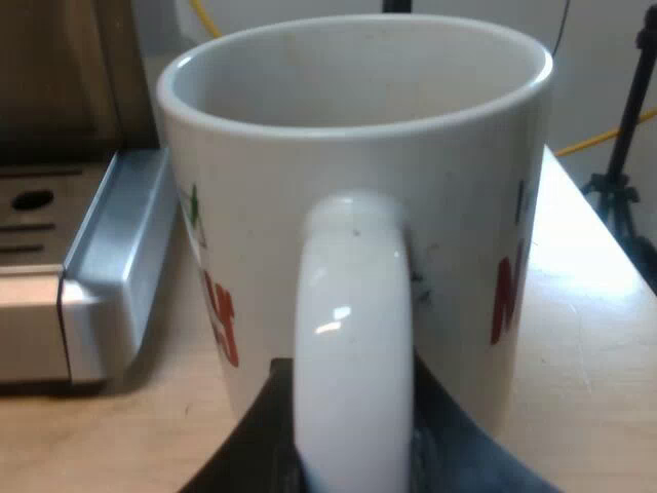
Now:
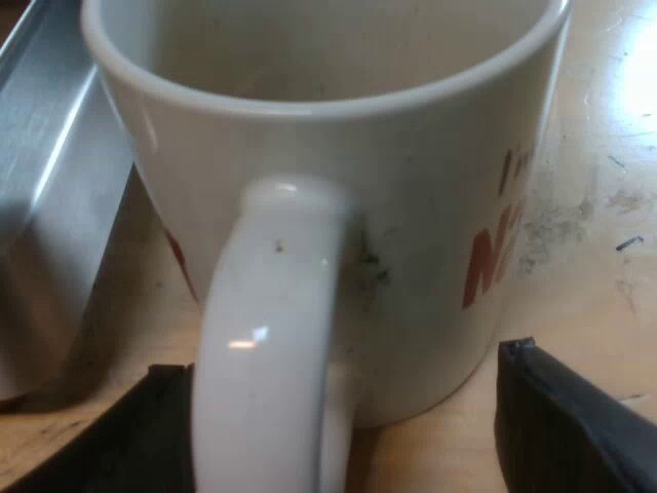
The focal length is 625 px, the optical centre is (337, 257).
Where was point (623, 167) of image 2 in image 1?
hidden
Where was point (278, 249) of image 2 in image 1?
moved
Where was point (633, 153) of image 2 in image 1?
hidden
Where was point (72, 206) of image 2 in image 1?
[142, 275]
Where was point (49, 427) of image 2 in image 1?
[119, 403]
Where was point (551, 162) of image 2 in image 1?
hidden
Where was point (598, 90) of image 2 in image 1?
hidden
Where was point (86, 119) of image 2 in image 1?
[148, 230]
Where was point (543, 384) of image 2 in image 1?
on the gripper
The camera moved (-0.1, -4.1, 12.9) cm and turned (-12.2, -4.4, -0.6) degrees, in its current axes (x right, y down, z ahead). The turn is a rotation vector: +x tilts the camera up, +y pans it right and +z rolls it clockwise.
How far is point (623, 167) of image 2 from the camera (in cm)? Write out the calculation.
In image 1: hidden, so can't triangulate
Estimated depth ≈ 21.5 cm
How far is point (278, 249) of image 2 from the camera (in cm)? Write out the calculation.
In image 1: it moved, so can't triangulate
Estimated depth ≈ 8.5 cm
